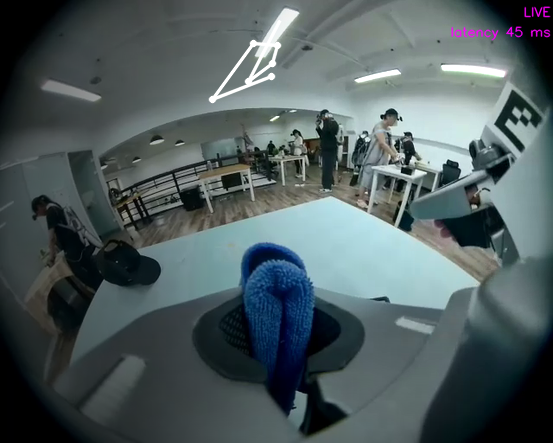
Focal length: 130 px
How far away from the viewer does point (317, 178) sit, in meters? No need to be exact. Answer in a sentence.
Relative to the camera, point (317, 178) sits at a depth of 3.9 meters.

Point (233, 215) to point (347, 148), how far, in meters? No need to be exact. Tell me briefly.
distance from point (233, 215) to point (347, 148) is roughly 5.3 meters

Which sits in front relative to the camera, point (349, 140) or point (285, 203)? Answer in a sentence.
Of point (349, 140) and point (285, 203), nearest the camera position is point (285, 203).

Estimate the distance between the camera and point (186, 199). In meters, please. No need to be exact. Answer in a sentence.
In this image, the depth of point (186, 199) is roughly 2.6 meters.

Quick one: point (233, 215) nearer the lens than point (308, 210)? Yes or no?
no

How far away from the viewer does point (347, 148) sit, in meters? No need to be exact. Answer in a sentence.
The distance between the camera and point (347, 148) comes out to 4.6 meters.

